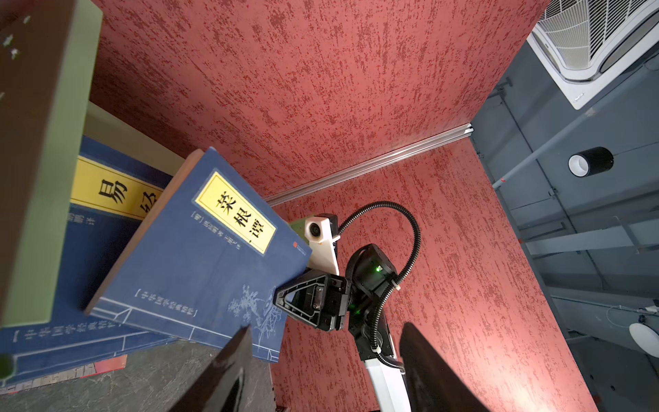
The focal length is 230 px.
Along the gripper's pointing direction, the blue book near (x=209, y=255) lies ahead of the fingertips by 9.3 cm.
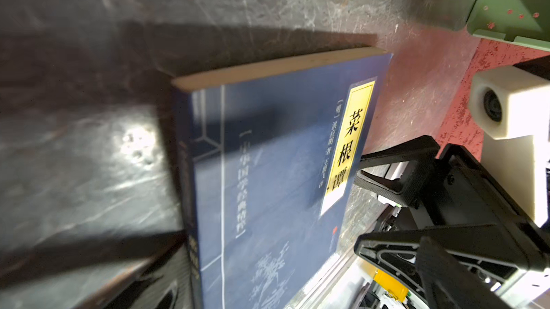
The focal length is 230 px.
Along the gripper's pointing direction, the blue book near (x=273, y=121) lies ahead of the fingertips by 1.3 cm.
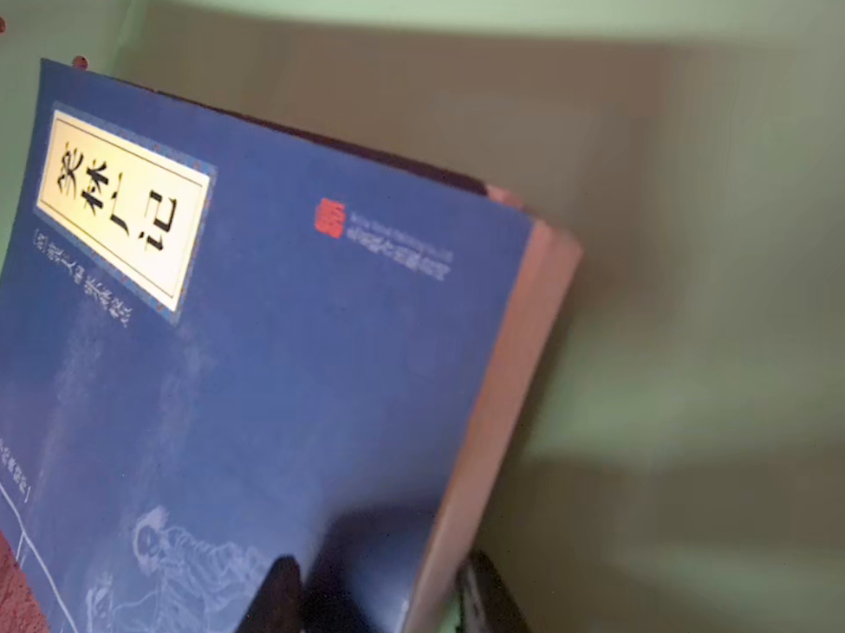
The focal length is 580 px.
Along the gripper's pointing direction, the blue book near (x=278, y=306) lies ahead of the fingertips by 3.0 cm.
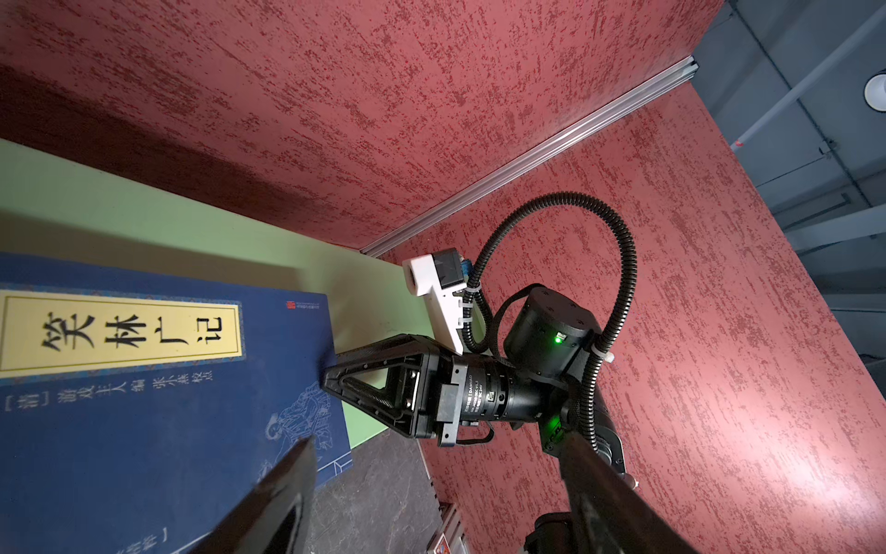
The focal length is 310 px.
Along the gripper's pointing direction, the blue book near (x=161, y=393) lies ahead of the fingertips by 4.7 cm.
